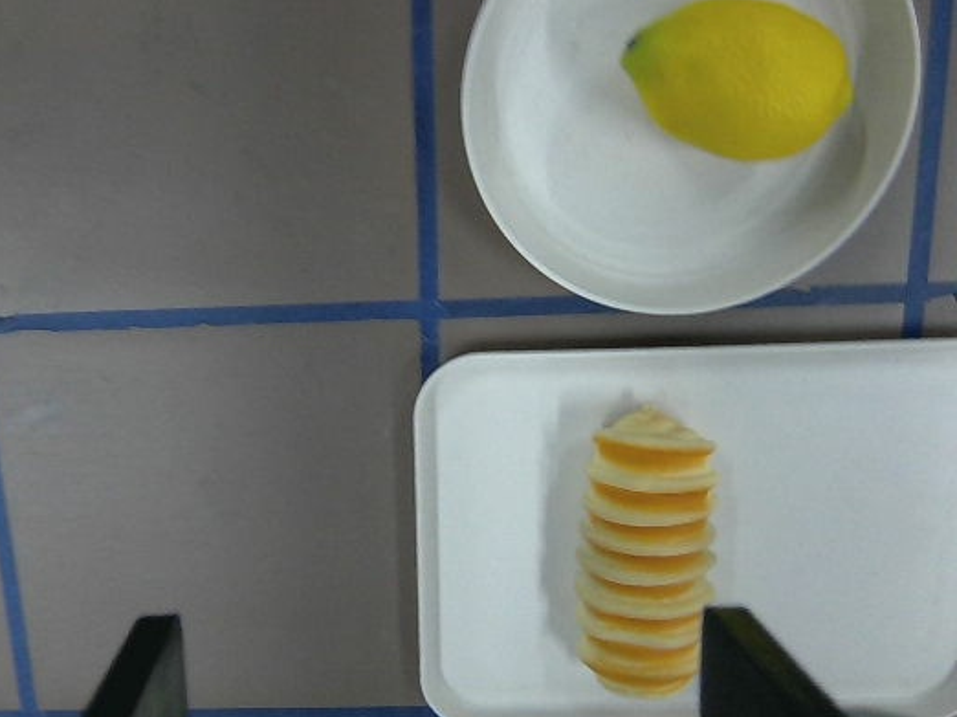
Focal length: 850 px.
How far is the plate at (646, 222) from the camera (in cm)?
34.7
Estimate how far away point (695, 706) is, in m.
0.449
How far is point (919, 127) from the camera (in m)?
0.367
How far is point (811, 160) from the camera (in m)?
0.359
